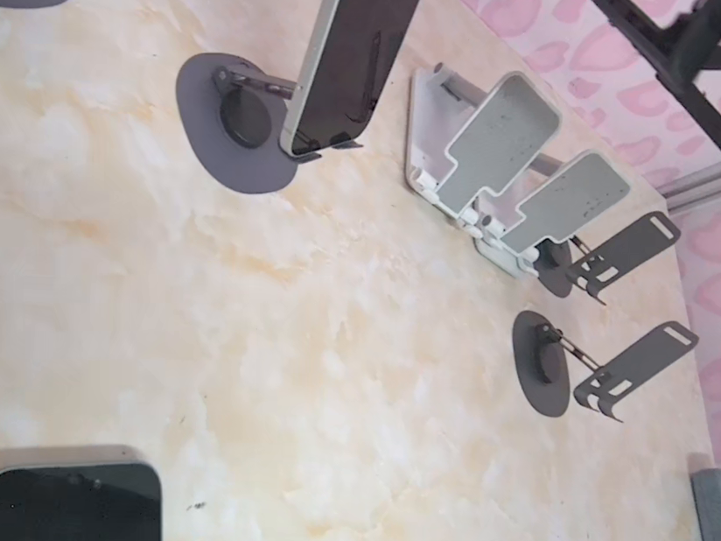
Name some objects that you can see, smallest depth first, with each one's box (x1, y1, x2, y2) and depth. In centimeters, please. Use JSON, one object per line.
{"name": "gray phone stand", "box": [176, 53, 317, 194], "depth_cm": 33.6}
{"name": "gray phone stand", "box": [512, 311, 698, 421], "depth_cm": 48.7}
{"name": "gray phone stand", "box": [534, 212, 680, 304], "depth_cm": 55.7}

